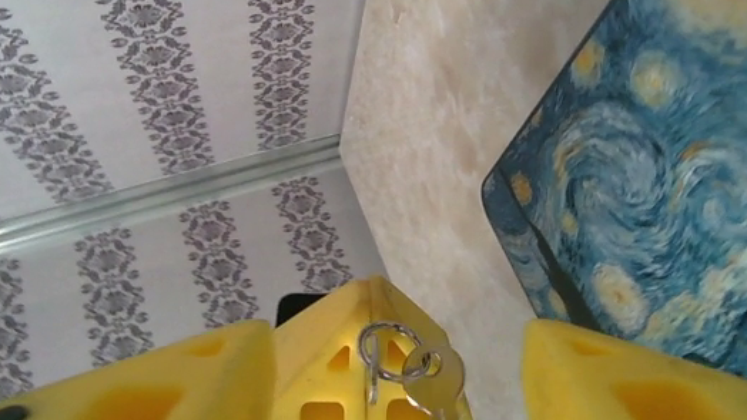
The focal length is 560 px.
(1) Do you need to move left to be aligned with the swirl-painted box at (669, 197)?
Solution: No.
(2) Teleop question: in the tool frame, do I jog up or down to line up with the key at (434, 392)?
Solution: down
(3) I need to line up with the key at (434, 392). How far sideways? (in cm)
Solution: 0.8 right
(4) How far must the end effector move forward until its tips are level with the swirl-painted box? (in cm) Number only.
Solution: 6.0
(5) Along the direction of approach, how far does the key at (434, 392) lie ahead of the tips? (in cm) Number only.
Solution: 2.0
